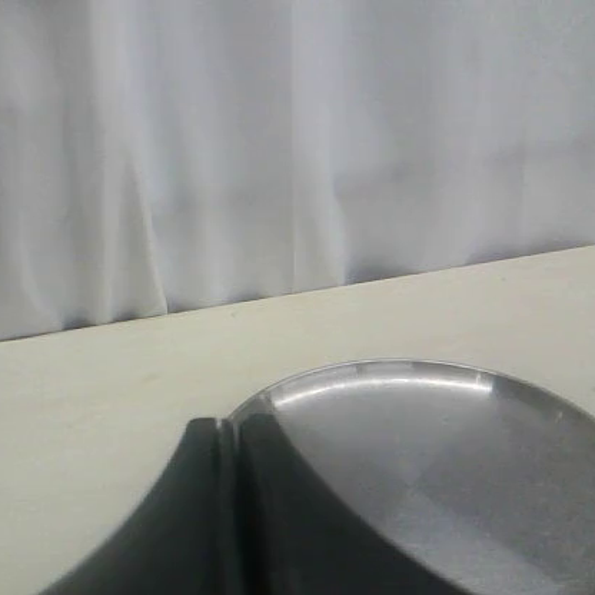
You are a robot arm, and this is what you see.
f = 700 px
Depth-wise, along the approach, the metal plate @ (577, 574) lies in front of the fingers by 18 centimetres.
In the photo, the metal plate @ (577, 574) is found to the right of the gripper.
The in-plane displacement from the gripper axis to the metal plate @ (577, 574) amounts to 17 centimetres to the right and 17 centimetres down.
